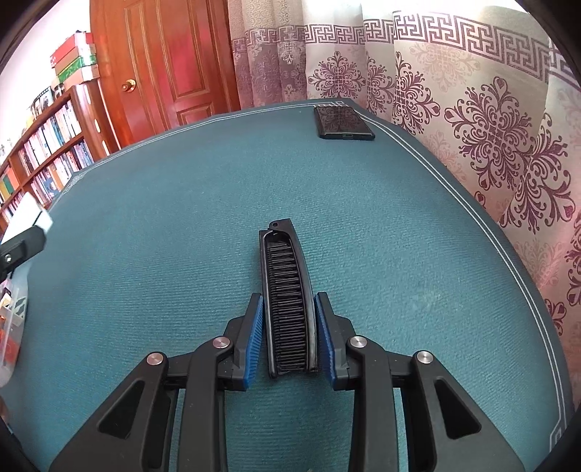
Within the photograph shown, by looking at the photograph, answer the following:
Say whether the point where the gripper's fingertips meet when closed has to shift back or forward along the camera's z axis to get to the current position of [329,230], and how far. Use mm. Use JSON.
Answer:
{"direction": "forward", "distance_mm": 37}

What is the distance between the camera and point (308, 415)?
86mm

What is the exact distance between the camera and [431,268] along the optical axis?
5.24 inches

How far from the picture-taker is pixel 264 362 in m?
0.107

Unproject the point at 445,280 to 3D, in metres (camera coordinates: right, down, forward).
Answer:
(0.110, 0.026, 0.125)

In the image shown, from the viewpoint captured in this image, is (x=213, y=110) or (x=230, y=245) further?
(x=213, y=110)

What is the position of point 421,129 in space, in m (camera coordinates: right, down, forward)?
(0.196, -0.163, 0.249)

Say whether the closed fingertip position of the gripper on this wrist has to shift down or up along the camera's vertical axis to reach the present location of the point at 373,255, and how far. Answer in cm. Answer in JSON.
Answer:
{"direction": "up", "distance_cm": 2.7}

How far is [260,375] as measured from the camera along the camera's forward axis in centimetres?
10.3

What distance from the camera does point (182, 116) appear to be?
916 millimetres

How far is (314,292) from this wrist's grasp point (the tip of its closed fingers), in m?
0.017

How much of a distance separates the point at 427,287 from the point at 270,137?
0.275 meters

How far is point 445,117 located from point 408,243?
0.203m

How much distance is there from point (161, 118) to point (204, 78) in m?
0.300

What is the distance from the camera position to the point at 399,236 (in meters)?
0.155

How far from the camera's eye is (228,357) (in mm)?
72

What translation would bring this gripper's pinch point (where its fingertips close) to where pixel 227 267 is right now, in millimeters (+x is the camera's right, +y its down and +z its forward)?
(-43, -19, 23)

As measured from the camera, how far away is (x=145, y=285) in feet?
0.481

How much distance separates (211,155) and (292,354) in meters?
0.271

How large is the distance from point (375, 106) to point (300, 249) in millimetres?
374

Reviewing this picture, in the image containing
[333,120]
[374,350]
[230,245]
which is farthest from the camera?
[333,120]

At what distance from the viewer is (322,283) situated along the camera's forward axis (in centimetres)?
13.7

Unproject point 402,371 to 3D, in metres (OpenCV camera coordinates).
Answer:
(0.042, 0.047, 0.063)

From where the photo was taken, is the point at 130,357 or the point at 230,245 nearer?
the point at 130,357

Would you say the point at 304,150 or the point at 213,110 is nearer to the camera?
the point at 304,150

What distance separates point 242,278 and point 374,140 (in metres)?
0.255

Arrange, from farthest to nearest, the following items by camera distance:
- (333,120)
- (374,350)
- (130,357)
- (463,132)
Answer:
(333,120) > (463,132) > (130,357) > (374,350)
